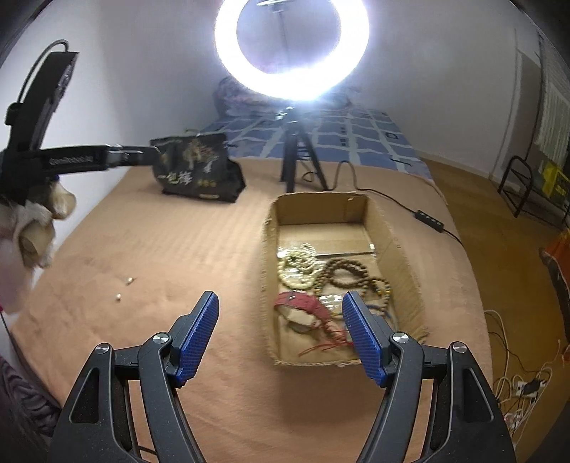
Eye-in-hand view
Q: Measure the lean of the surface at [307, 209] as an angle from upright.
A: 9 degrees
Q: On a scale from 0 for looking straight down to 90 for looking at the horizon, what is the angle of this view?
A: 47 degrees
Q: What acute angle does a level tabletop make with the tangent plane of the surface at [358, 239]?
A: 2 degrees
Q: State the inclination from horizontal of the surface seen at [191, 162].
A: 80 degrees
